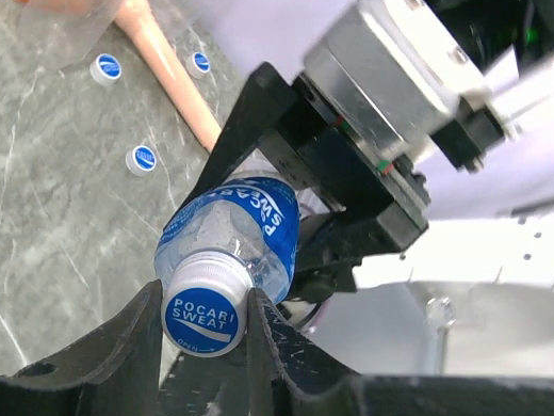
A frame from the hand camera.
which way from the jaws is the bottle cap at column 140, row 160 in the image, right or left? Left
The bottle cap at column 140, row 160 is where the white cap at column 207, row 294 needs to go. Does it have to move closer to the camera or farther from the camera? Farther
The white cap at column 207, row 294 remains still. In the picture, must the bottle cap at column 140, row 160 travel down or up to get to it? Down
